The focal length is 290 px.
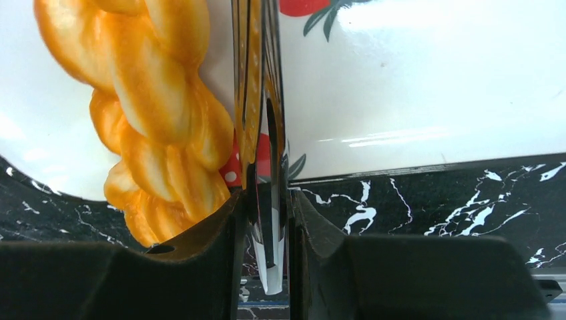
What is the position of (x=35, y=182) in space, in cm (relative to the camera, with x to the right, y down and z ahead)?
(-17.7, 1.4, 20.5)

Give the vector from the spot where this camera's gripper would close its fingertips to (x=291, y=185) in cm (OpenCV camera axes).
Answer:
(1.3, -0.2, 4.0)

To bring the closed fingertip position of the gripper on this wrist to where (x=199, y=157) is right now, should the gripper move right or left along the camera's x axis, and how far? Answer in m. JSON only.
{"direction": "left", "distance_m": 0.031}

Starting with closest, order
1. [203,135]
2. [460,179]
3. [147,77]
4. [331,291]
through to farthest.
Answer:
1. [331,291]
2. [147,77]
3. [203,135]
4. [460,179]

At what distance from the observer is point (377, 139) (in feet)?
0.536

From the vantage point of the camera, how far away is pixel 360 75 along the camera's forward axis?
13.6cm

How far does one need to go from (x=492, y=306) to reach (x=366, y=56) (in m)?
0.119

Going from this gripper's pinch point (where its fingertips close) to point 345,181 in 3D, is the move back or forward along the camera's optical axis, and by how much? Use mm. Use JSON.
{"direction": "forward", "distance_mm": 43}

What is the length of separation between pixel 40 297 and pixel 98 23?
9.9 cm

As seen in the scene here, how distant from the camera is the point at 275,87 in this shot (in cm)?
10.7

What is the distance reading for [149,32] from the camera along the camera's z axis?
9.9 cm

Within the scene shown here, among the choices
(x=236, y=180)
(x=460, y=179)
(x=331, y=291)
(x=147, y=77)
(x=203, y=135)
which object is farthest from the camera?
(x=460, y=179)

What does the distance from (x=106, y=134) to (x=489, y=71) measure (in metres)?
0.177

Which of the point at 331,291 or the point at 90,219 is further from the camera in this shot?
the point at 90,219

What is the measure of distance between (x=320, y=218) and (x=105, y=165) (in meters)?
0.150

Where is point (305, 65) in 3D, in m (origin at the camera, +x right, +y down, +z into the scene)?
(0.010, -0.045, 0.134)

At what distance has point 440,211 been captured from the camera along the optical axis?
0.692 feet

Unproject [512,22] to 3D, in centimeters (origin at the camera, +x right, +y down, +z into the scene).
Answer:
(9.4, -5.8, 11.7)

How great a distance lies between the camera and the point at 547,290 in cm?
28.5

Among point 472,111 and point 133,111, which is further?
point 472,111

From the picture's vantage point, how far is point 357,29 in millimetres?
122

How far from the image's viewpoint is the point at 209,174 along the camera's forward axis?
0.145 meters

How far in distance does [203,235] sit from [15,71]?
0.140 meters

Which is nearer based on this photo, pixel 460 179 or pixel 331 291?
pixel 331 291

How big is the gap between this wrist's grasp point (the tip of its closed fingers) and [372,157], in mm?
69

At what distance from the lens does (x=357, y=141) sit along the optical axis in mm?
165
